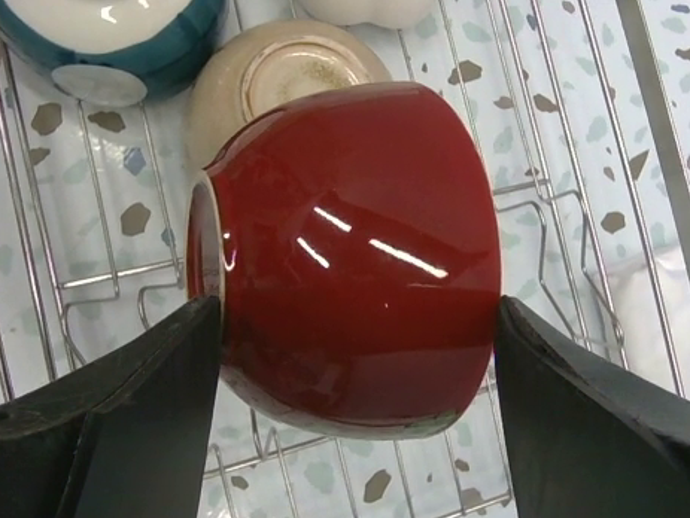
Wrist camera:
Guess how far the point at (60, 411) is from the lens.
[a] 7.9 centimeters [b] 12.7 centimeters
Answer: a
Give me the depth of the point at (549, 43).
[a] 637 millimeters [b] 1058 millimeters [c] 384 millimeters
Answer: c
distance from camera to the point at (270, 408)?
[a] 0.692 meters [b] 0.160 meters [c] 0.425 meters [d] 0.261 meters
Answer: b
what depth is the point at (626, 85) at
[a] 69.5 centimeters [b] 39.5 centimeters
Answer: b
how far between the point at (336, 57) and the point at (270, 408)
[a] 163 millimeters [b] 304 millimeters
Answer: a
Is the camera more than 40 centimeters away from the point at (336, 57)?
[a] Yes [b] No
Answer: b
